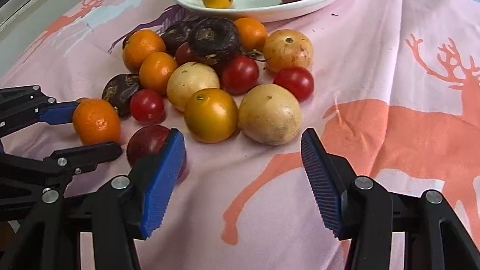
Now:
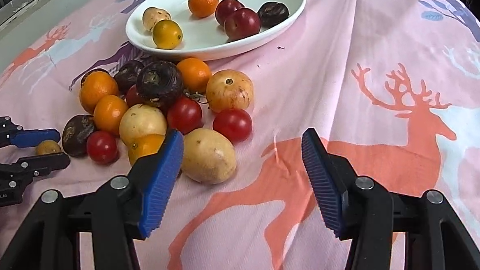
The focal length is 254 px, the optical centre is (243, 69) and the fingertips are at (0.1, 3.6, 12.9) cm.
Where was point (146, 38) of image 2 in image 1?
[194, 1]
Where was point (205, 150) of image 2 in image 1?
[276, 106]
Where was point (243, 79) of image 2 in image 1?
[303, 39]
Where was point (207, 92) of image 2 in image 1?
[265, 50]
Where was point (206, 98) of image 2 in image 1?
[264, 56]
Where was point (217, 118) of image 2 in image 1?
[278, 77]
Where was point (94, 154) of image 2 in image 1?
[138, 114]
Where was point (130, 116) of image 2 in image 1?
[181, 73]
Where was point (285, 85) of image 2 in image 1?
[341, 50]
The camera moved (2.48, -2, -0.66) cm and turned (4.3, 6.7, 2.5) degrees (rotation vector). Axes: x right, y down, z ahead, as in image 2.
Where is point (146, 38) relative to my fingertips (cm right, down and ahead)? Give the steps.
In image 1: (194, 1)
Lens distortion: small
With the camera's turn undone = (194, 1) rotated by (-4.3, -6.7, -2.5) degrees = (161, 22)
Disparity in y = 22 - 38 = -16 px
Pixels from centre = 22 - 69 = -47 px
Depth = (focal length * move down - pixels from centre * move ahead) / disparity = (254 * (-2) - (-47) * (-0.66)) / (-16) = (-508 - 31.02) / (-16) = -539.02 / (-16) = 33.7 cm
Right of the camera ~ -13.7 cm
Down from the camera ~ -4.4 cm
From the fingertips = (right, down, depth) - fingertips = (-13.7, -4.4, 33.7) - (0.1, 3.6, 12.9) = (-13.8, -8.0, 20.8) cm
Would the fingertips close on that exact spot? no
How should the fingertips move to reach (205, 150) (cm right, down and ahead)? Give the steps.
In image 1: (276, 106)
Lens distortion: small
With the camera's turn undone = (276, 106) rotated by (-4.3, -6.7, -2.5) degrees = (248, 124)
Disparity in x = 248 - 205 = 43 px
Pixels from centre = 248 - 243 = 5 px
Depth = (focal length * move right - pixels from centre * move ahead) / disparity = (254 * 2.48 - 5 * (-0.66)) / 43 = (629.92 - (-3.3)) / 43 = 633.22 / 43 = 14.7 cm
Right of the camera ~ -2.3 cm
Down from the camera ~ 4.9 cm
From the fingertips = (right, down, depth) - fingertips = (-2.3, 4.9, 14.7) - (0.1, 3.6, 12.9) = (-2.4, 1.3, 1.8) cm
Would the fingertips close on that exact spot? maybe
